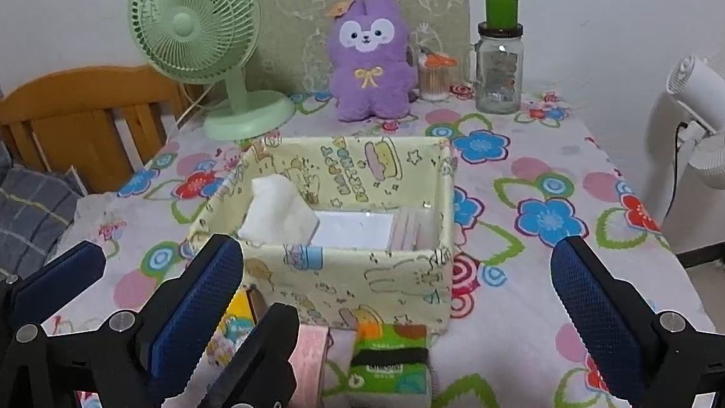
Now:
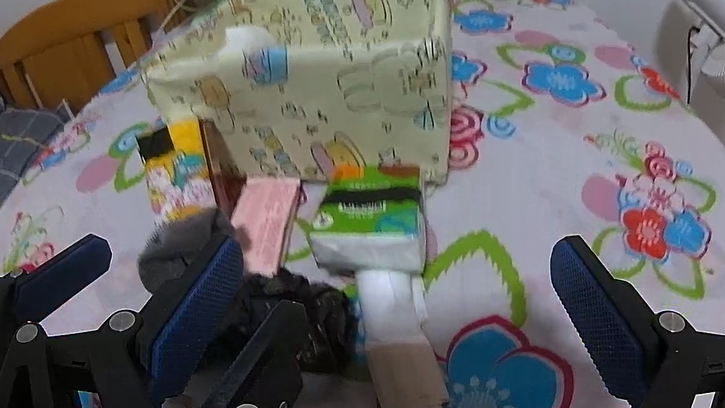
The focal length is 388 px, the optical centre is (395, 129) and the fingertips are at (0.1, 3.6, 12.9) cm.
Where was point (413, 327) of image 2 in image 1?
out of view
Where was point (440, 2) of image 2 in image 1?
[445, 174]
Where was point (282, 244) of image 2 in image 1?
[318, 384]
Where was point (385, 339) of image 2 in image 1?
out of view
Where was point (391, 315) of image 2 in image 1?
out of view
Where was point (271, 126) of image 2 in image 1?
[306, 294]
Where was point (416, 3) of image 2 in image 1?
[424, 161]
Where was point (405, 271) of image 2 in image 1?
out of view
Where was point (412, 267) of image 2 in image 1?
out of view
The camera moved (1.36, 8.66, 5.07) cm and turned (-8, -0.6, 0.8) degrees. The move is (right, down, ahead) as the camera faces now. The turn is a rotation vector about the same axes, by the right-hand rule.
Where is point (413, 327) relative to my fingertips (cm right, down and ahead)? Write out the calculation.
In image 1: out of view, so can't triangulate
Estimated depth ≈ 15.3 cm
Right of the camera ≈ 0.8 cm
Down from the camera ≈ 8.6 cm
Offset = (right, down, depth) - fingertips = (0.8, 8.6, 15.3) - (0.1, 3.6, 12.9) = (0.7, 5.0, 2.4) cm
Is that point where the fingertips would close? no
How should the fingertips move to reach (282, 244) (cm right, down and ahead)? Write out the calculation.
In image 1: (318, 384)
Lens distortion: too large to triangulate
Estimated depth ≈ 20.8 cm
Right of the camera ≈ -6.5 cm
Down from the camera ≈ 6.5 cm
Offset = (right, down, depth) - fingertips = (-6.5, 6.5, 20.8) - (0.1, 3.6, 12.9) = (-6.6, 2.9, 7.9) cm
Is that point where the fingertips would close? no
